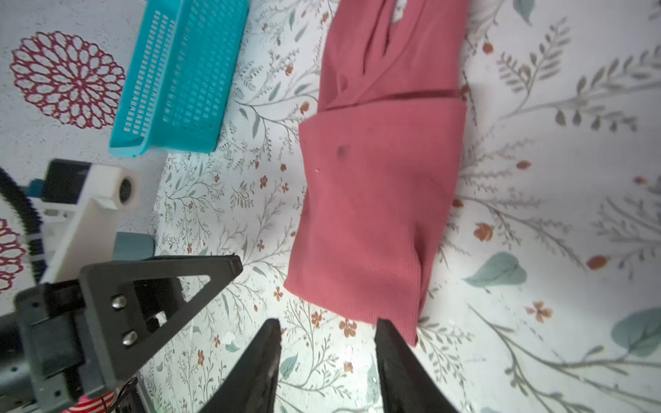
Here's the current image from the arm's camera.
I want to know how far the point at (583, 388) is from the teal basket at (179, 71).
(A) 12 cm
(B) 49 cm
(C) 100 cm
(D) 24 cm

B

What's the camera's distance to the point at (377, 77)?
(A) 42 cm
(B) 91 cm
(C) 20 cm

C

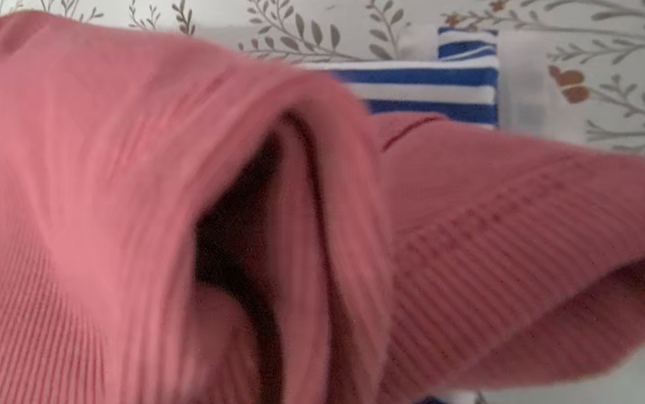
I want to know how far the point at (640, 89) is from the point at (569, 124). Round it.

2 cm

What's the camera's distance to the point at (98, 23)?
(A) 7 cm
(B) 13 cm
(C) 24 cm

C

